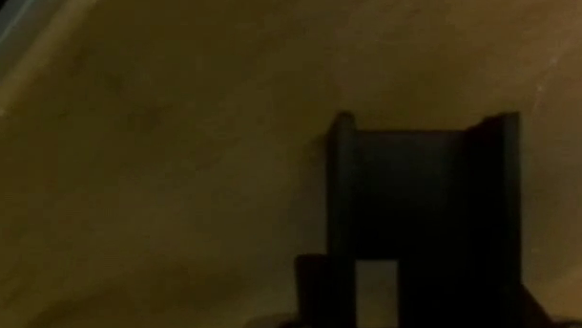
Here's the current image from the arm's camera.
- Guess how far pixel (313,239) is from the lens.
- Its depth is about 0.192 m.
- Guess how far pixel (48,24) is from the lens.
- Its depth is about 0.146 m.
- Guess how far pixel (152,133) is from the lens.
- Its depth is about 0.162 m.
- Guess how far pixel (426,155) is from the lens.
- Its depth is about 0.164 m.
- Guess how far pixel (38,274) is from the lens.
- Its depth is about 0.195 m.
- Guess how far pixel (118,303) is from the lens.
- Its depth is about 0.207 m.
